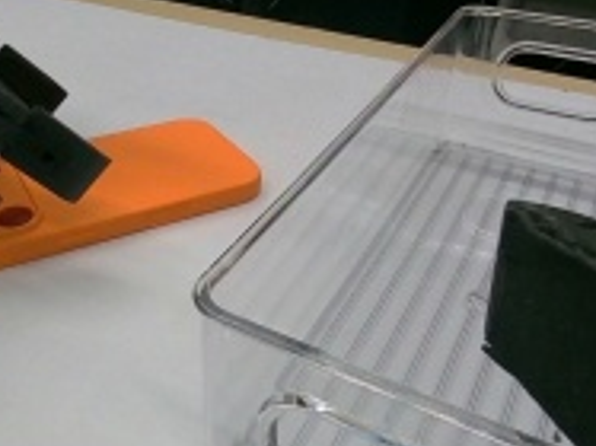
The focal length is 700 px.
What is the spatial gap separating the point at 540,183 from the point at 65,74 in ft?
0.947

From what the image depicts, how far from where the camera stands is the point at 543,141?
36.5 centimetres

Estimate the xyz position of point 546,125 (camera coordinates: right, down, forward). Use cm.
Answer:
(11.7, -4.8, 36.0)

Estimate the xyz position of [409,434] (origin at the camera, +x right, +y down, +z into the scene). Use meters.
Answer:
(0.021, 0.041, 0.143)

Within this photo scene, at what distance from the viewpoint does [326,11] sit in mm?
2059

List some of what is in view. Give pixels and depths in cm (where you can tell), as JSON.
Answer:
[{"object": "orange phone case", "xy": [148, 183], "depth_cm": 31.0}, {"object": "clear plastic tray", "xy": [591, 65]}]

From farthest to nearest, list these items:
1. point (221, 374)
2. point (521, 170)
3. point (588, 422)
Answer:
point (521, 170) > point (221, 374) > point (588, 422)

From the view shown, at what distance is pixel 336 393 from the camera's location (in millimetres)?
147

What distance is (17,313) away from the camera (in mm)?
248

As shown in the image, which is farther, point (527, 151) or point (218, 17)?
point (218, 17)

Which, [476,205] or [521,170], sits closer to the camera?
[476,205]

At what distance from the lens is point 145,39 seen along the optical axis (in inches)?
19.71

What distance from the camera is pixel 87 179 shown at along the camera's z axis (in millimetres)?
252

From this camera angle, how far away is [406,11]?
5.960 ft

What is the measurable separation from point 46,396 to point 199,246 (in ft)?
0.320

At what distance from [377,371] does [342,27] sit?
1867 millimetres

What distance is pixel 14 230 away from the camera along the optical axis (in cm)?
27.0

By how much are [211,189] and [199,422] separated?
4.79 inches
